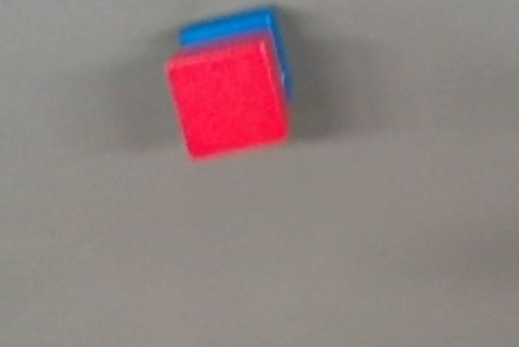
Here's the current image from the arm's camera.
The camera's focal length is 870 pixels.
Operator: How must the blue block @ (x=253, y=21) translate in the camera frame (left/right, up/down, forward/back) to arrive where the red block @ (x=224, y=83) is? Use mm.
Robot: 12 mm to the left, then 40 mm down, then 34 mm back
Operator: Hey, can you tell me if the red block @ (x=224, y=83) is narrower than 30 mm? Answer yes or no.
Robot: no
